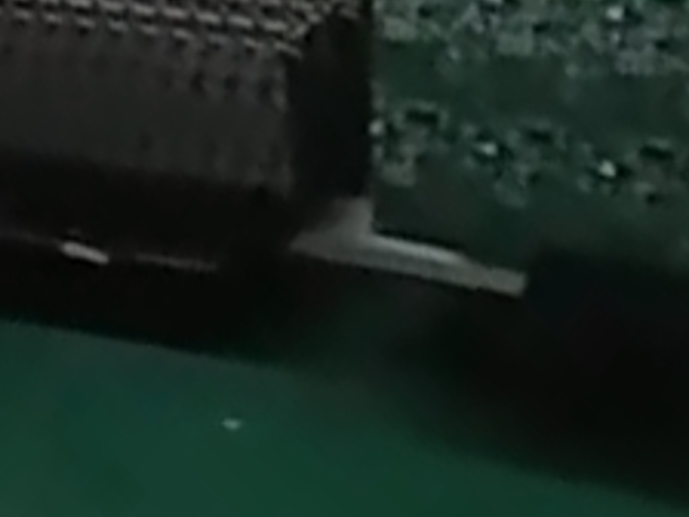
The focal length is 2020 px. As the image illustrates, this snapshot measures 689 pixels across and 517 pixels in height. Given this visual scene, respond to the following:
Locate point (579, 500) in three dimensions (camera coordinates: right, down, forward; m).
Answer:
(0.090, 0.092, 0.775)

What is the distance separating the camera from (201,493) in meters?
0.790

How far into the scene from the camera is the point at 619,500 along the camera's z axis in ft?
2.541

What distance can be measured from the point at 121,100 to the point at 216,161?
0.048 metres

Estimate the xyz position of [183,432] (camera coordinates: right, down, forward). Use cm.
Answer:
(-6.4, 6.9, 80.8)

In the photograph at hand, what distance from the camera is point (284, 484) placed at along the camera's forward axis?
0.787 metres

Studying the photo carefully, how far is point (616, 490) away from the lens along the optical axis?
0.775 m

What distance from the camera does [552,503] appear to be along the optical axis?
0.775 meters

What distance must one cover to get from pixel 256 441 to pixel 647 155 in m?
0.189

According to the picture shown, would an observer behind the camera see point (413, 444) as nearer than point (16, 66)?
Yes

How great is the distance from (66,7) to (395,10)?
16.5 cm

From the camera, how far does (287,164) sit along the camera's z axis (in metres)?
0.883

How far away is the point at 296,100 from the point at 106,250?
0.103 meters

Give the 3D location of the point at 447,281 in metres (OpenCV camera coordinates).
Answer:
(0.043, 0.010, 0.838)

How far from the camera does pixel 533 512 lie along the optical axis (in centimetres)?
77.2

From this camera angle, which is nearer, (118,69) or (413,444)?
(413,444)

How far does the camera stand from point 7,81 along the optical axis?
0.887 meters

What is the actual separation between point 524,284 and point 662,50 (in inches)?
4.54

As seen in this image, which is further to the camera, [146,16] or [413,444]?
[146,16]

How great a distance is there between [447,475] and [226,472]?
8.7 cm

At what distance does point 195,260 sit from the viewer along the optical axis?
85.3 cm
